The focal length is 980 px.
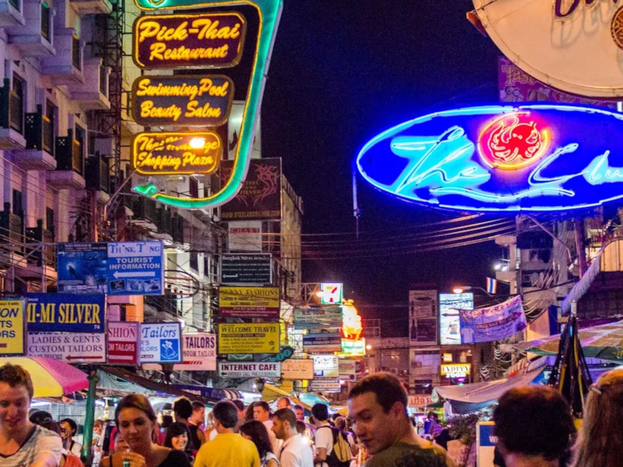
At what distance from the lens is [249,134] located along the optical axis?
21.3m

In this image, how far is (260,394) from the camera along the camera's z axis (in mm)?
49656

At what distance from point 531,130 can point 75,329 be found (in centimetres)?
1224

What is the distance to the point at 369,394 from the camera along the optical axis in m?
5.04

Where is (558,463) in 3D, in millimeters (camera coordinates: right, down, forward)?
(926, 863, 3628)

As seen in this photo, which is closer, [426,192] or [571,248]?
[426,192]

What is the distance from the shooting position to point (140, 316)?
39456 mm

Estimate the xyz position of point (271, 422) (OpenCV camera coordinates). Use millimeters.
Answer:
(-735, 3453, 17824)

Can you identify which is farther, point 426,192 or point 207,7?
point 207,7

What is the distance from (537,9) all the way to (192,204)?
1321 centimetres

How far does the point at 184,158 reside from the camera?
76.7 ft

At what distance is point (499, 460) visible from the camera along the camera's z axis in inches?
366

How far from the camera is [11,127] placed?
27891mm

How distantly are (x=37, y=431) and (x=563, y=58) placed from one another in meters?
7.18

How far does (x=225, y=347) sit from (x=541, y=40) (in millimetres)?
25199

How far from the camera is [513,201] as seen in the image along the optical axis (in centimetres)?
1228

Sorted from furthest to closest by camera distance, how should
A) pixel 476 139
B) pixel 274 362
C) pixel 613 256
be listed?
1. pixel 274 362
2. pixel 613 256
3. pixel 476 139

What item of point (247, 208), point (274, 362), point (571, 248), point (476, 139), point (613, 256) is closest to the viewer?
point (476, 139)

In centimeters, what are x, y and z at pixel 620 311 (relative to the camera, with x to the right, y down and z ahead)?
(617, 156, 1934)

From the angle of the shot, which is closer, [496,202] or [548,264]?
[496,202]

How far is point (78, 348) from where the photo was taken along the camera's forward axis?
2076cm

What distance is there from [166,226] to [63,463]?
33638 millimetres

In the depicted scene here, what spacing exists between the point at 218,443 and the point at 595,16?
6.21 meters
